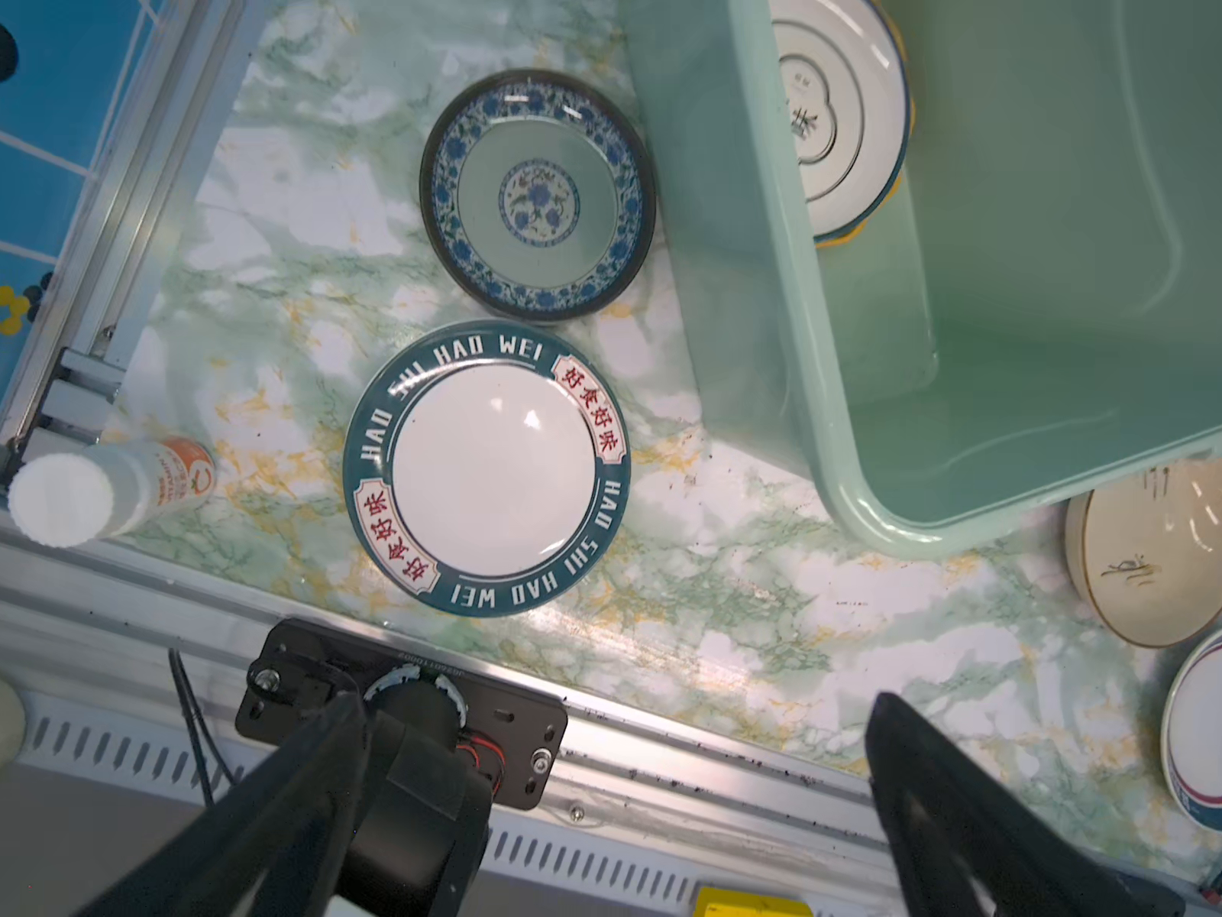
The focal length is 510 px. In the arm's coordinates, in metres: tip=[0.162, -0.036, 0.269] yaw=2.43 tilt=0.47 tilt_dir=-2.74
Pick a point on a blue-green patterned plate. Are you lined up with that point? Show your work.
Blue-green patterned plate: pixel (537, 195)
Going straight down, the gripper lands at: (523, 488)
Error right in the picture ≈ 0.011 m
Error up in the picture ≈ 0.186 m
Picture right, in the arm's axes = (cos(yaw), sin(yaw)) = (cos(2.43), sin(2.43)) = (-0.757, 0.653)
Picture up, in the arm's axes = (-sin(yaw), cos(yaw)) = (-0.653, -0.757)
Move = error right * picture right + error up * picture up = 0.011 * (-0.757, 0.653) + 0.186 * (-0.653, -0.757) = (-0.130, -0.134) m
Goal = tip + move = (0.162, -0.036) + (-0.130, -0.134) = (0.032, -0.170) m
Length of the move = sqrt((-0.130)^2 + (-0.134)^2) = 0.187 m
Lined up (within 0.02 m)? 0.187 >= 0.02, so no
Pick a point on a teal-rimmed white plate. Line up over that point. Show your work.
Teal-rimmed white plate: pixel (486, 469)
Going straight down, the gripper lands at: (523, 488)
Error right in the picture ≈ -0.025 m
Error up in the picture ≈ 0.013 m
Picture right, in the arm's axes = (cos(yaw), sin(yaw)) = (cos(2.43), sin(2.43)) = (-0.757, 0.653)
Picture up, in the arm's axes = (-sin(yaw), cos(yaw)) = (-0.653, -0.757)
Move = error right * picture right + error up * picture up = -0.025 * (-0.757, 0.653) + 0.013 * (-0.653, -0.757) = (0.010, -0.026) m
Goal = tip + move = (0.162, -0.036) + (0.010, -0.026) = (0.172, -0.062) m
Length of the move = sqrt(0.010^2 + (-0.026)^2) = 0.028 m
Lined up already (within 0.02 m)? 0.028 >= 0.02, so no
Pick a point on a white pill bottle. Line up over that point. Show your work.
White pill bottle: pixel (102, 492)
Going straight down, the gripper lands at: (523, 488)
Error right in the picture ≈ -0.199 m
Error up in the picture ≈ 0.018 m
Picture right, in the arm's axes = (cos(yaw), sin(yaw)) = (cos(2.43), sin(2.43)) = (-0.757, 0.653)
Picture up, in the arm's axes = (-sin(yaw), cos(yaw)) = (-0.653, -0.757)
Move = error right * picture right + error up * picture up = -0.199 * (-0.757, 0.653) + 0.018 * (-0.653, -0.757) = (0.139, -0.144) m
Goal = tip + move = (0.162, -0.036) + (0.139, -0.144) = (0.301, -0.180) m
Length of the move = sqrt(0.139^2 + (-0.144)^2) = 0.200 m
Lined up already (within 0.02 m)? 0.200 >= 0.02, so no
